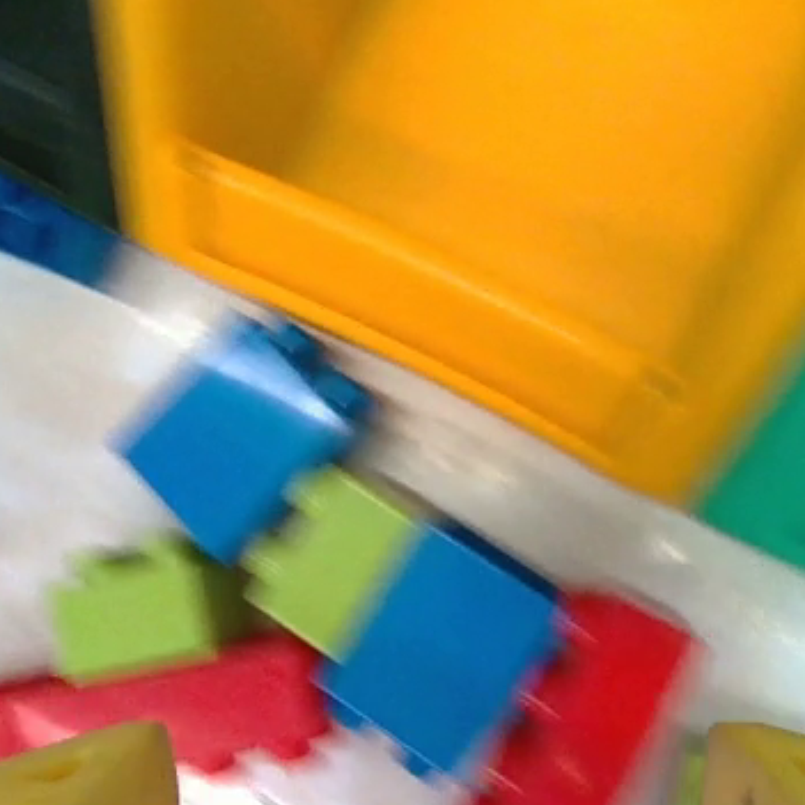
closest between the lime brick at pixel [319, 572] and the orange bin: The lime brick
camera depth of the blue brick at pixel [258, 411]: 17.8 centimeters
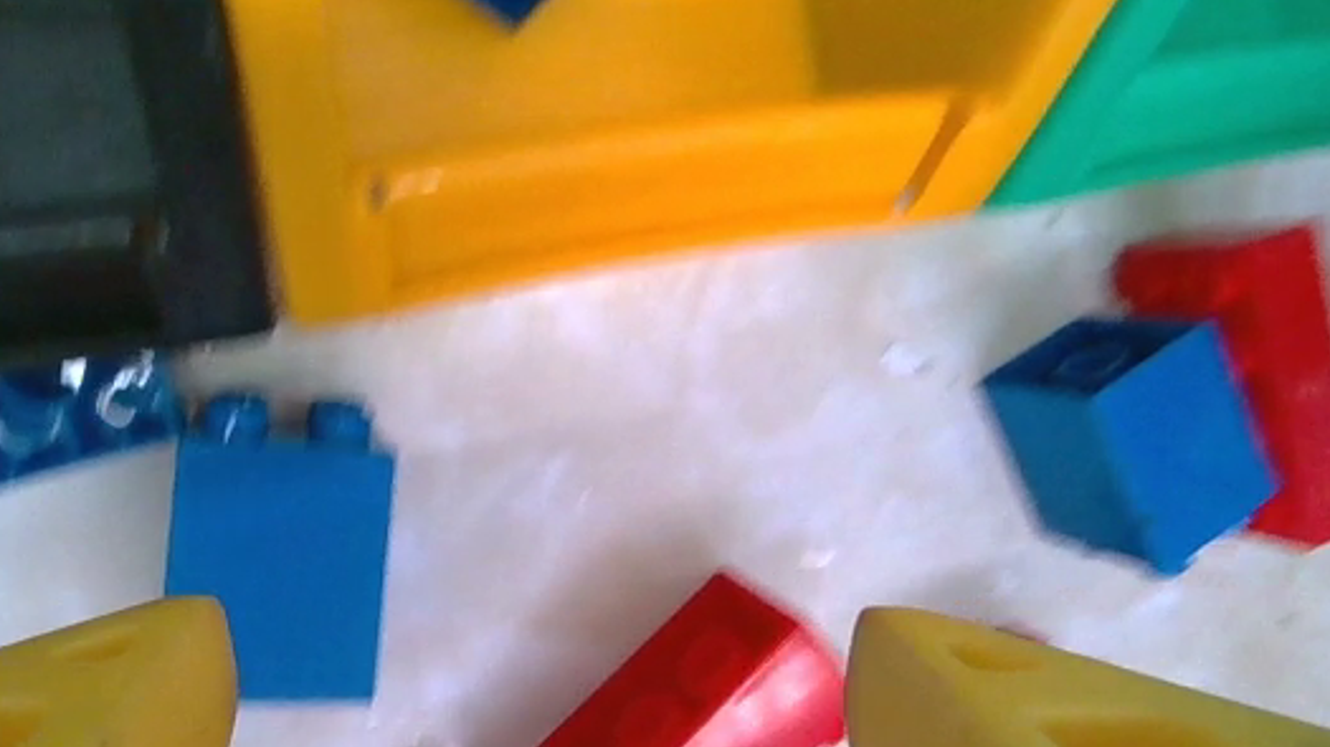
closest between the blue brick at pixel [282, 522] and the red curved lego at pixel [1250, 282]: The blue brick
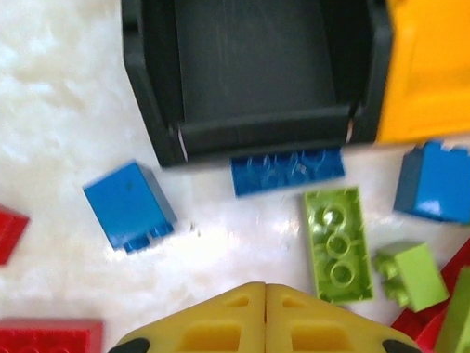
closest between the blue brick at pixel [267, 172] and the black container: The blue brick
